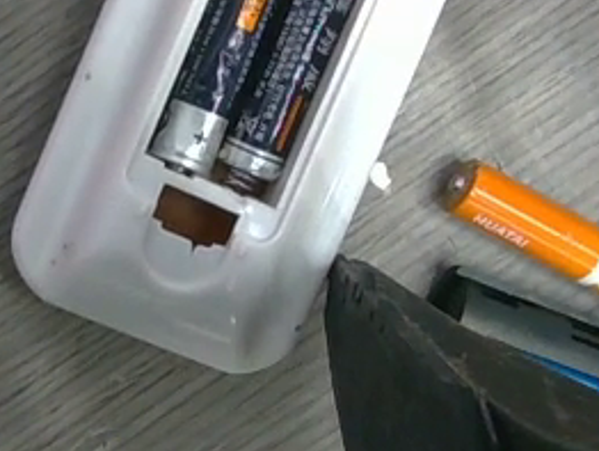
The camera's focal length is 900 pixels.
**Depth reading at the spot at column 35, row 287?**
5.4 inches.

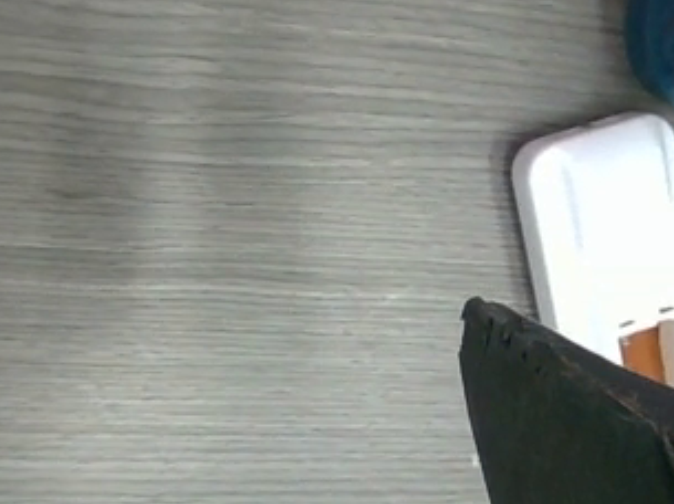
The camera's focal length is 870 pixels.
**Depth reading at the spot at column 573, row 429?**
4.3 inches.

